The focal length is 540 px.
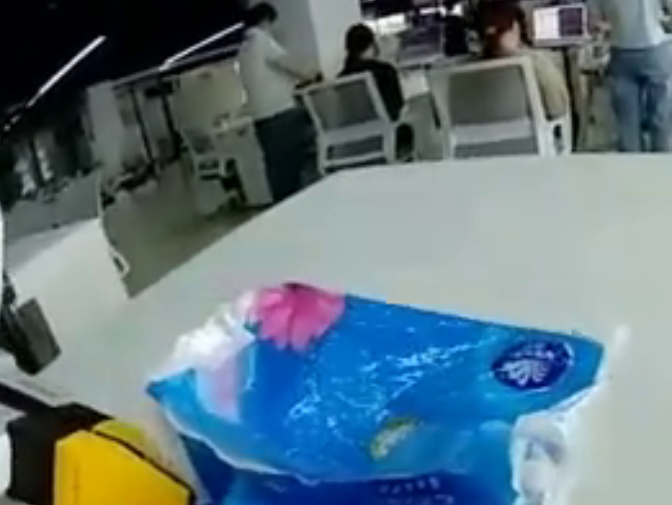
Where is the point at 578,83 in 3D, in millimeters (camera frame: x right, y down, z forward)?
(1377, -1075, 2960)

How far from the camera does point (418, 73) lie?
3.57m

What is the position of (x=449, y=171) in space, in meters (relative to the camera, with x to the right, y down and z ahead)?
(0.203, -0.151, 0.983)

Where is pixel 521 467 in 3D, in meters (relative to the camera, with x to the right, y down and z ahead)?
(0.042, 0.050, 0.114)

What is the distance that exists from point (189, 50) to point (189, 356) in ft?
19.77

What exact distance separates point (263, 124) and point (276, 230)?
2.84 metres

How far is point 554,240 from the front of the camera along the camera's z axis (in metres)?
0.57

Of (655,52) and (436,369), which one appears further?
(655,52)

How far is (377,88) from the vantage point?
2965 millimetres

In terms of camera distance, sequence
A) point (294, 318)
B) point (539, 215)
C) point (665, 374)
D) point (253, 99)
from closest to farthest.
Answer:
1. point (294, 318)
2. point (665, 374)
3. point (539, 215)
4. point (253, 99)

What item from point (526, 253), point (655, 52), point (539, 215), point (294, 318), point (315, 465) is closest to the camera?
point (315, 465)

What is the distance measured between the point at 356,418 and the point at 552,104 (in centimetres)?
228.1

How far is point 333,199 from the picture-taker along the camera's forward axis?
1029 millimetres

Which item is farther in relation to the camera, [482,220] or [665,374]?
[482,220]

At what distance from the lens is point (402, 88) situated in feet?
10.43

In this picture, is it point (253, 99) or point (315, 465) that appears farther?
point (253, 99)

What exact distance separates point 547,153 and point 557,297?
1.93 meters

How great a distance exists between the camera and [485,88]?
2.17 m

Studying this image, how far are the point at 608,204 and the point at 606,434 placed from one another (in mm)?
431

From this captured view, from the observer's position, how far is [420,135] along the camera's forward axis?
3359 mm

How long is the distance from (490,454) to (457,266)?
0.47 m

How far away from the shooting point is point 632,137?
242.8 cm

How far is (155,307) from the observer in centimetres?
79.0
